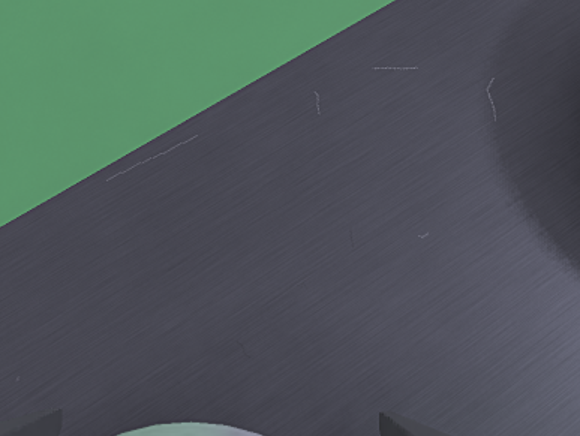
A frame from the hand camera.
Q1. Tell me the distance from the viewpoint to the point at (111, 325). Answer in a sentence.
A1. The distance from the camera to the point at (111, 325) is 19.6 centimetres.

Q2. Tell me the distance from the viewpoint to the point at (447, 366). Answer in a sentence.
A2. The distance from the camera to the point at (447, 366) is 19.1 centimetres.

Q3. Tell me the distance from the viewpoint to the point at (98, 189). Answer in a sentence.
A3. The distance from the camera to the point at (98, 189) is 21.3 centimetres.

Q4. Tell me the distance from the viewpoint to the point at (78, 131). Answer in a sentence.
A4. The distance from the camera to the point at (78, 131) is 22.3 centimetres.

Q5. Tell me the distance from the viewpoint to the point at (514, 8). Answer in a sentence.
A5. The distance from the camera to the point at (514, 8) is 23.8 centimetres.

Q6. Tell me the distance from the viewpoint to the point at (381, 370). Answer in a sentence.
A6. The distance from the camera to the point at (381, 370) is 19.1 centimetres.

